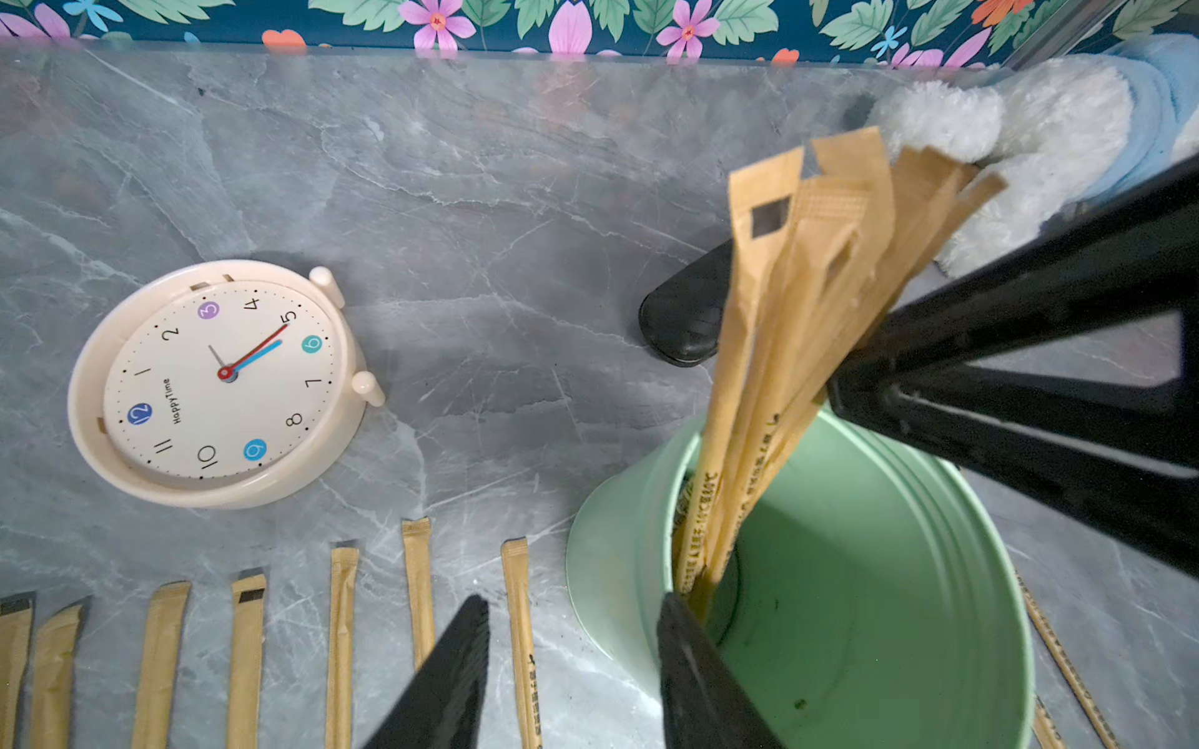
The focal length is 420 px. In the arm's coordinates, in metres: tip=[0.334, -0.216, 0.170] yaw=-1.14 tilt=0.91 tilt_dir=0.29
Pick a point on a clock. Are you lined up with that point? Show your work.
Clock: pixel (220, 382)
Where the gripper would land if it went straight down: (531, 594)
Error right in the image ≈ -0.168 m
Error up in the image ≈ 0.095 m
Image right, in the arm's axes = (cos(yaw), sin(yaw)) = (cos(-1.14), sin(-1.14)) = (0.418, -0.909)
Image up, in the arm's axes = (-sin(yaw), cos(yaw)) = (0.909, 0.418)
Move = error right × image right + error up × image up = -0.168 × (0.418, -0.909) + 0.095 × (0.909, 0.418) = (0.016, 0.192) m
Goal = tip + move = (0.334, -0.216) + (0.016, 0.192) = (0.350, -0.024) m
Distance to move = √(0.016² + 0.192²) = 0.193 m
Lined up (within 0.02 m)? 0.193 ≥ 0.02, so no
